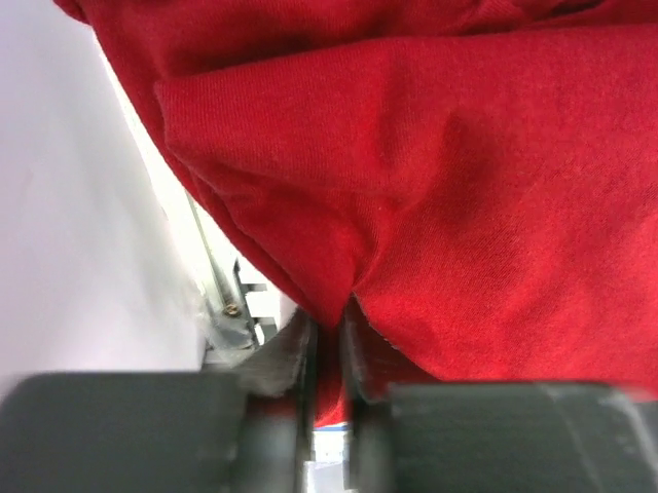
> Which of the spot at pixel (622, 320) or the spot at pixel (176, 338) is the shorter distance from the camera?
The spot at pixel (622, 320)
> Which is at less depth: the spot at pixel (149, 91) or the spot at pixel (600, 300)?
The spot at pixel (149, 91)
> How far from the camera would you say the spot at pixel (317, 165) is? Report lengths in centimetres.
9.2 centimetres
